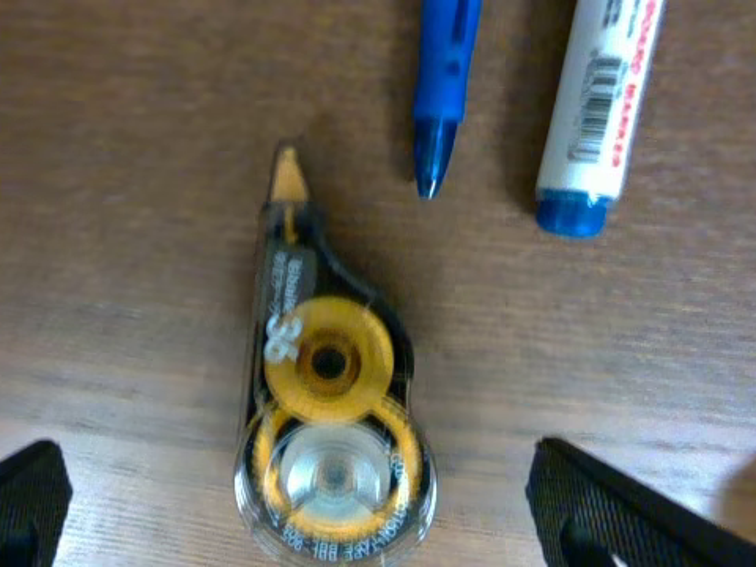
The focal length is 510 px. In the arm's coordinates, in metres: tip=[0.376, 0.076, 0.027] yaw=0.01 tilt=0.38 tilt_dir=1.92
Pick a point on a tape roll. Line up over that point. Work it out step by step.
Tape roll: pixel (329, 367)
Where the gripper would land: (313, 422)
Error right in the image: about 0.004 m
Error up in the image: about 0.013 m
Image right, in the arm's axes = (cos(yaw), sin(yaw)) = (cos(0.01), sin(0.01)) = (1.000, 0.010)
Image up, in the arm's axes = (-sin(yaw), cos(yaw)) = (-0.010, 1.000)
Move = error right * image right + error up * image up = 0.004 * (1.000, 0.010) + 0.013 * (-0.010, 1.000) = (0.004, 0.013) m
Goal = tip + move = (0.376, 0.076) + (0.004, 0.013) = (0.380, 0.089) m
Distance to move = sqrt(0.004^2 + 0.013^2) = 0.014 m
Lined up before the move (within 0.02 m)? 0.014 < 0.02, so yes
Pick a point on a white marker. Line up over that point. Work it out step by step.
White marker: pixel (613, 37)
Where the gripper would land: (313, 422)
Error right in the image: about 0.059 m
Error up in the image: about 0.081 m
Image right, in the arm's axes = (cos(yaw), sin(yaw)) = (cos(0.01), sin(0.01)) = (1.000, 0.010)
Image up, in the arm's axes = (-sin(yaw), cos(yaw)) = (-0.010, 1.000)
Move = error right * image right + error up * image up = 0.059 * (1.000, 0.010) + 0.081 * (-0.010, 1.000) = (0.058, 0.082) m
Goal = tip + move = (0.376, 0.076) + (0.058, 0.082) = (0.434, 0.158) m
Distance to move = sqrt(0.058^2 + 0.082^2) = 0.100 m
Lined up before the move (within 0.02 m)? 0.100 >= 0.02, so no
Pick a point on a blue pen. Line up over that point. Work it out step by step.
Blue pen: pixel (449, 30)
Where the gripper would land: (313, 422)
Error right in the image: about 0.028 m
Error up in the image: about 0.086 m
Image right, in the arm's axes = (cos(yaw), sin(yaw)) = (cos(0.01), sin(0.01)) = (1.000, 0.010)
Image up, in the arm's axes = (-sin(yaw), cos(yaw)) = (-0.010, 1.000)
Move = error right * image right + error up * image up = 0.028 * (1.000, 0.010) + 0.086 * (-0.010, 1.000) = (0.027, 0.086) m
Goal = tip + move = (0.376, 0.076) + (0.027, 0.086) = (0.403, 0.162) m
Distance to move = sqrt(0.027^2 + 0.086^2) = 0.090 m
Lined up before the move (within 0.02 m)? 0.090 >= 0.02, so no
